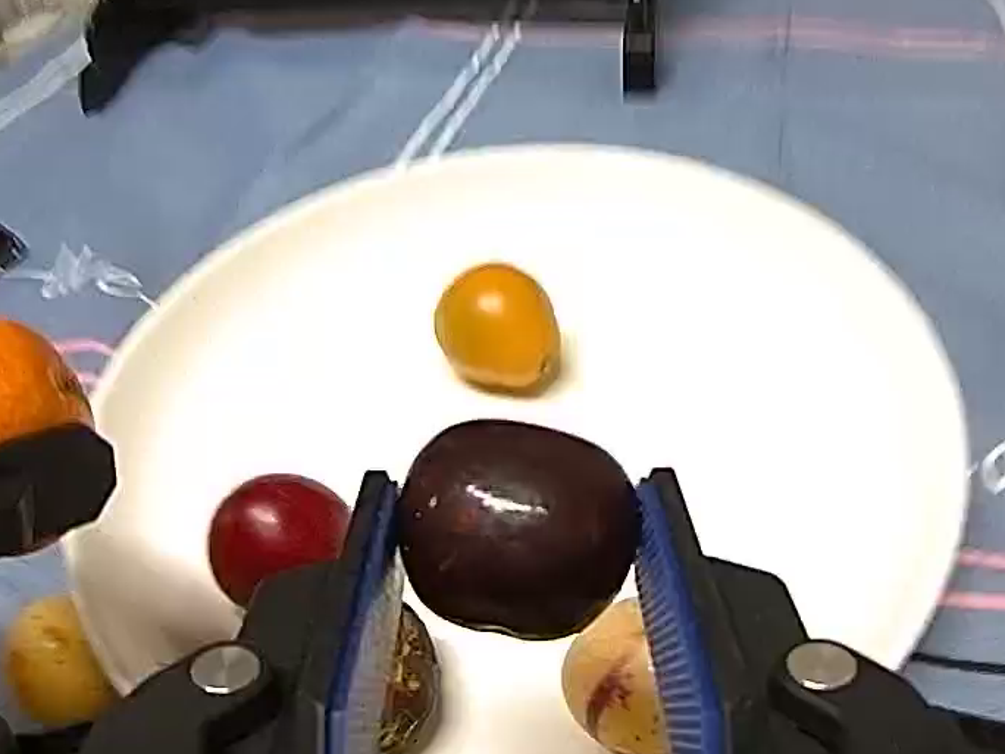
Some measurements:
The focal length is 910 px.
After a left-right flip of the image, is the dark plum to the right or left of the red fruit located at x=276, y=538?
Left.

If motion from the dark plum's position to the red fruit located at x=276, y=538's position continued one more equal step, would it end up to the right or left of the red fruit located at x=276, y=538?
Left.

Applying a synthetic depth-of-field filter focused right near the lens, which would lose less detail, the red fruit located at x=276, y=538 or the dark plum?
The dark plum.

